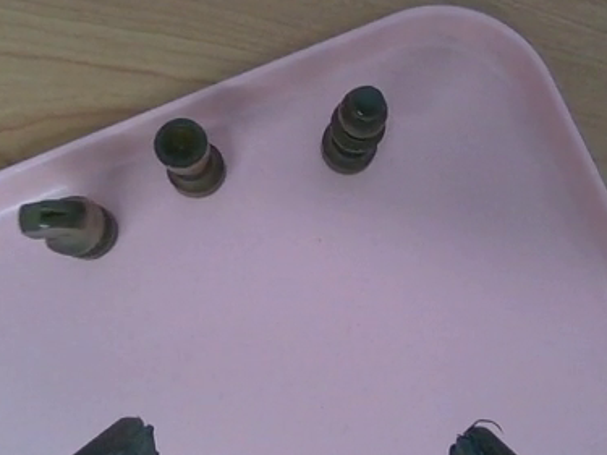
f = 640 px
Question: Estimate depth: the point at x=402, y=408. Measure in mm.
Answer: 184 mm.

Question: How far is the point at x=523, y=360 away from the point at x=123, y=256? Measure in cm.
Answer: 12.2 cm.

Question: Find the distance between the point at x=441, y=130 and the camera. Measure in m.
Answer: 0.196 m.

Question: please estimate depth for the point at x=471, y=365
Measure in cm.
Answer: 18.6 cm.

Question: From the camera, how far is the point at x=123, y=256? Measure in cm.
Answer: 18.8 cm.

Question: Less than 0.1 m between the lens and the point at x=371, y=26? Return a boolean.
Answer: False

